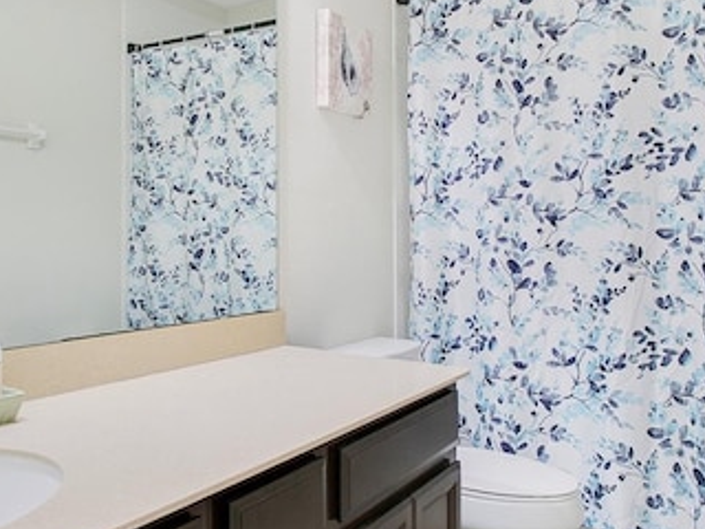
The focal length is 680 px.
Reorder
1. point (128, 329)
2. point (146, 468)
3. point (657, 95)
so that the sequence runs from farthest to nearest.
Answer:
1. point (657, 95)
2. point (128, 329)
3. point (146, 468)

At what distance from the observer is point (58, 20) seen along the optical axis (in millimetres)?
1346

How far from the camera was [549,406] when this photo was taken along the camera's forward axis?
2.41 meters

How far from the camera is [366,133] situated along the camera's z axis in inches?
97.0

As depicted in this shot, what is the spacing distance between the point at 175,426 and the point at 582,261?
161cm

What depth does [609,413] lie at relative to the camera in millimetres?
2324

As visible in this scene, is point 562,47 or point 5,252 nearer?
point 5,252

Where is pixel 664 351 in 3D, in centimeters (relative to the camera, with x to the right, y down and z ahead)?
(97, 27, 224)

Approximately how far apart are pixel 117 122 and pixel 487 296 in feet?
4.83

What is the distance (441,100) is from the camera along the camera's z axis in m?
2.56

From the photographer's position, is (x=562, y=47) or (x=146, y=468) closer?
(x=146, y=468)

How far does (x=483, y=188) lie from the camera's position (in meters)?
2.48

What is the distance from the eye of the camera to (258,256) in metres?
1.95

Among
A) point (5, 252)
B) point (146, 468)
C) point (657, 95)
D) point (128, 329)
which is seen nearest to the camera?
point (146, 468)

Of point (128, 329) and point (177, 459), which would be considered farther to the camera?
point (128, 329)

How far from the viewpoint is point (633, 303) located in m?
2.28

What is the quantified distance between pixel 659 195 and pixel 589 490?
3.25 feet

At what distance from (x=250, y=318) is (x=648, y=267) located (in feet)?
4.21

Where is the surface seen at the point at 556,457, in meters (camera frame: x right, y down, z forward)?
(0.68, 0.65, 2.40)

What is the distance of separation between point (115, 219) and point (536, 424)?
163 centimetres

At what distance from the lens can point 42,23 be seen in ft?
4.31

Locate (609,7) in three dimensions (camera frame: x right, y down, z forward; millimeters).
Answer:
(820, -831, 2269)

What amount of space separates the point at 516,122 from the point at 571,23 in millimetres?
359
